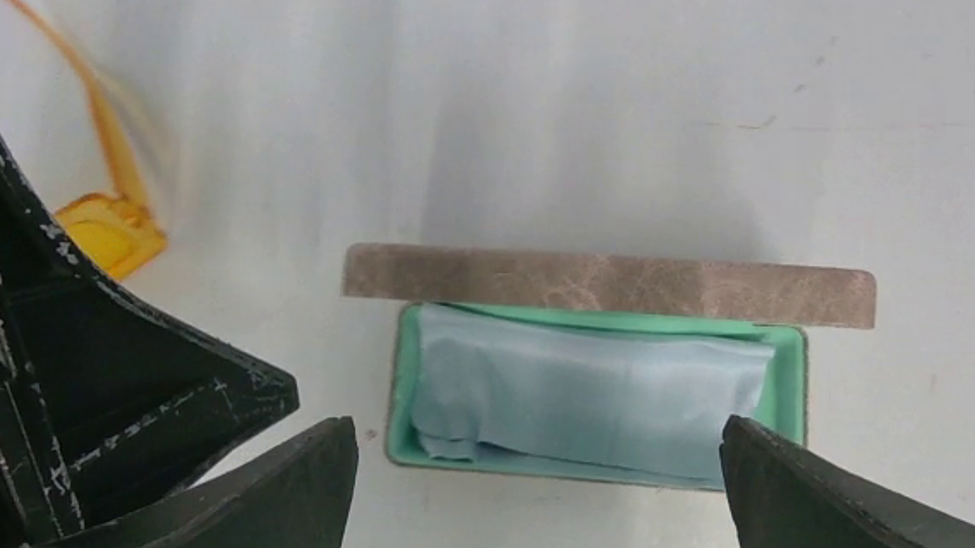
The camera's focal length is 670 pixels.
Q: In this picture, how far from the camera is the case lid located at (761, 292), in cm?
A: 19.3 centimeters
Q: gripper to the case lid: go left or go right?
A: right
